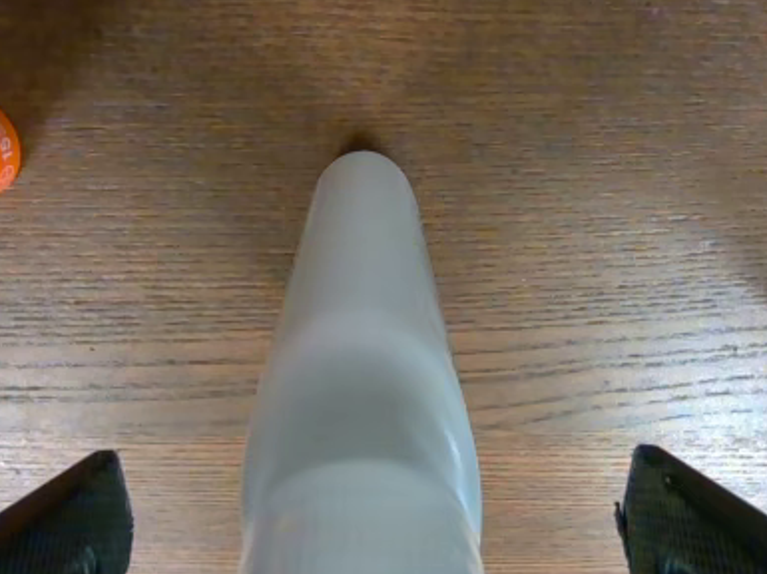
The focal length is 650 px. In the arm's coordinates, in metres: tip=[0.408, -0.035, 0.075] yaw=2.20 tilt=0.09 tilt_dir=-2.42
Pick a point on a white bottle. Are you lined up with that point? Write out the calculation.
White bottle: pixel (361, 469)
Going straight down, the gripper lands at: (381, 266)
Gap right in the picture ≈ -0.001 m
Gap up in the picture ≈ 0.014 m, after correcting for the viewing angle (in raw pixels, the point is below the landing spot)
Picture right, in the arm's axes = (cos(yaw), sin(yaw)) = (cos(2.20), sin(2.20)) = (-0.589, 0.808)
Picture up, in the arm's axes = (-sin(yaw), cos(yaw)) = (-0.808, -0.589)
Move = gap right · picture right + gap up · picture up = -0.001 · (-0.589, 0.808) + 0.014 · (-0.808, -0.589) = (-0.011, -0.009) m
Goal = tip + move = (0.408, -0.035) + (-0.011, -0.009) = (0.397, -0.044) m
Length of the move = √((-0.011)² + (-0.009)²) = 0.014 m
Lined up (within 0.02 m)? 0.014 < 0.02, so yes
